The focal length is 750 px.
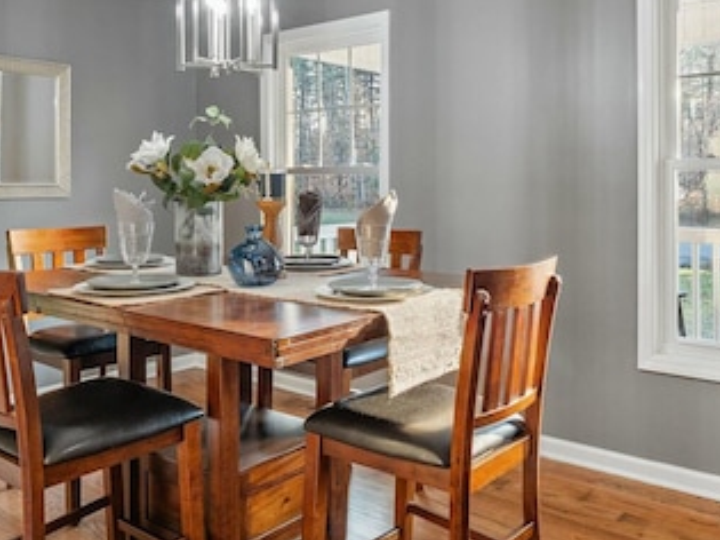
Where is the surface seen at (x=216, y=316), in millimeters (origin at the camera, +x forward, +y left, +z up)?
(1895, 355, -109)

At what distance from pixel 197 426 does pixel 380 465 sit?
20.9 inches

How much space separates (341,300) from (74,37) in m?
2.97

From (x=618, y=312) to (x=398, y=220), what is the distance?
1.22 m

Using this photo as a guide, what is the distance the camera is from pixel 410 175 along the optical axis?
12.4 feet

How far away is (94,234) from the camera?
323 centimetres

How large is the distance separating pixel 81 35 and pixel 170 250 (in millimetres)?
1377

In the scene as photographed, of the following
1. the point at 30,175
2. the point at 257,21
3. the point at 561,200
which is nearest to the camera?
the point at 257,21

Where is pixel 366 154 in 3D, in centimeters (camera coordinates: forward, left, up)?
(406, -4, 64)

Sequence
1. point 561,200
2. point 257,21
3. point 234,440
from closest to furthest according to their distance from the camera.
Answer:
1. point 234,440
2. point 257,21
3. point 561,200

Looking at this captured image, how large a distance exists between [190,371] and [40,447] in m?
3.07

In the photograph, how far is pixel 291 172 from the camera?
4406 millimetres

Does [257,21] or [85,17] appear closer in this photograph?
[257,21]

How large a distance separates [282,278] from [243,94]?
7.70 ft

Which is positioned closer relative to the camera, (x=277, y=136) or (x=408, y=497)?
(x=408, y=497)

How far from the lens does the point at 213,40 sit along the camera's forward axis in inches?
98.8

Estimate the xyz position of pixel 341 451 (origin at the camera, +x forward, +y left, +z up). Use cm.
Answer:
(191, 4, -44)

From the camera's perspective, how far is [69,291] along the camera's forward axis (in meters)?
2.23

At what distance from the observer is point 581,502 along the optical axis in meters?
2.92

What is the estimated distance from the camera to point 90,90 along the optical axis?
4.30 metres

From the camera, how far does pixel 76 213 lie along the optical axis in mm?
4307

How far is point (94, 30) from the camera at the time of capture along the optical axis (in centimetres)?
428

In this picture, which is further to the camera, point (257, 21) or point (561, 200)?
point (561, 200)
